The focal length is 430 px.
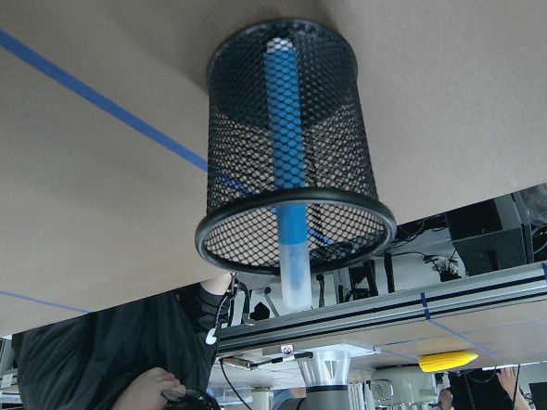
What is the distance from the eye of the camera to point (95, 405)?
891 mm

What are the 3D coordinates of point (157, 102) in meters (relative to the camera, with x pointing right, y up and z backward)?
(-0.068, 0.060, -0.251)

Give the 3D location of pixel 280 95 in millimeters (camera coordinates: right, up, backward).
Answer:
(3, 50, -194)

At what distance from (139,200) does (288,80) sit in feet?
0.669

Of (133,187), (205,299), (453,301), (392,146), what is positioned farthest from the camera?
(205,299)

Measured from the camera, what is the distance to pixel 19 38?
0.205 metres

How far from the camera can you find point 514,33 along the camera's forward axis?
221mm

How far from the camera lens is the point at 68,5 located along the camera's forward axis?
19.0 cm

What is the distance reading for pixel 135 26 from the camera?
0.666 feet

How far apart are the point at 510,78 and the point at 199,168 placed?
20.8 cm

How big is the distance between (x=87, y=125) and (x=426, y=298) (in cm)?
92.8

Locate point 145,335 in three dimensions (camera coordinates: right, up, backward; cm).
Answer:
(-31.8, -32.3, -105.7)

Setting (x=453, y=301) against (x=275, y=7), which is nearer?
(x=275, y=7)

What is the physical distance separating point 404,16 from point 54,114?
20.3 cm

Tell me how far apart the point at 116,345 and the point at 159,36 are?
900 millimetres

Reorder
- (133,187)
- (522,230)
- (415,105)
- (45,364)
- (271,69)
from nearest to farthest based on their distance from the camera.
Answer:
1. (271,69)
2. (415,105)
3. (133,187)
4. (45,364)
5. (522,230)

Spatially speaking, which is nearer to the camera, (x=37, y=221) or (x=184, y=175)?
(x=184, y=175)

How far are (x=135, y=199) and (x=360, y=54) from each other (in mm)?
216

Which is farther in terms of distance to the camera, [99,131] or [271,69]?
[99,131]

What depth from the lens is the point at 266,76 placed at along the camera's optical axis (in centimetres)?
19.8

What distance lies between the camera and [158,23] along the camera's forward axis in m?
0.202

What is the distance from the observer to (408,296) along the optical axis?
1041 mm

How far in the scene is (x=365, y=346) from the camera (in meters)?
1.272
